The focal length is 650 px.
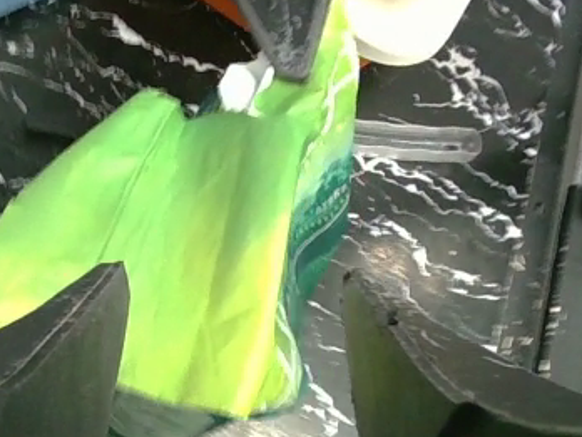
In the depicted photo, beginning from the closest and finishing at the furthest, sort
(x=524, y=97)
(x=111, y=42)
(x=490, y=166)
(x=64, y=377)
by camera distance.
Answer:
(x=64, y=377), (x=111, y=42), (x=490, y=166), (x=524, y=97)

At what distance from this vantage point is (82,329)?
0.350 ft

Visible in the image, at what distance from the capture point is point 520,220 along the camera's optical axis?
1.851 ft

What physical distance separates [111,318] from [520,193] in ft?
1.651

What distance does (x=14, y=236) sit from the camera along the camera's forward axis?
0.702 ft

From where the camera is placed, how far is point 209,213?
0.809 ft

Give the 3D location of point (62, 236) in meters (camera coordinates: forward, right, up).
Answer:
(0.221, -0.079, -0.006)

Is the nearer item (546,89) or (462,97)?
(462,97)

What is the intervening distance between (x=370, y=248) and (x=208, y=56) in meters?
0.195

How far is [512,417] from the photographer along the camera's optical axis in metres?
0.071

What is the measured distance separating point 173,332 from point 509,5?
556mm

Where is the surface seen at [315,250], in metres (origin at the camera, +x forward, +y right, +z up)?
(0.362, 0.013, -0.017)

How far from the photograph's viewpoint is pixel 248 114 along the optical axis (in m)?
0.267

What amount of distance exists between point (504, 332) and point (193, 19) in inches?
13.67

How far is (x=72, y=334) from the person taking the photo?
0.332 feet

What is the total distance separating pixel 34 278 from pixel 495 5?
0.565m

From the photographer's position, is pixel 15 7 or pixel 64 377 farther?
pixel 15 7

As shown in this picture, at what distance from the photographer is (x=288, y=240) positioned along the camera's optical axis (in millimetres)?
244

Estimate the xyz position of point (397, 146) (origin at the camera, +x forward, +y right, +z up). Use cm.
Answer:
(52.8, 8.4, 5.8)

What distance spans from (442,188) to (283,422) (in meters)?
0.233

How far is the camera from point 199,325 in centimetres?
22.2

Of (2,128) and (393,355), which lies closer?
(393,355)

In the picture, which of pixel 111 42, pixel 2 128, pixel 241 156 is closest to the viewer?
pixel 241 156
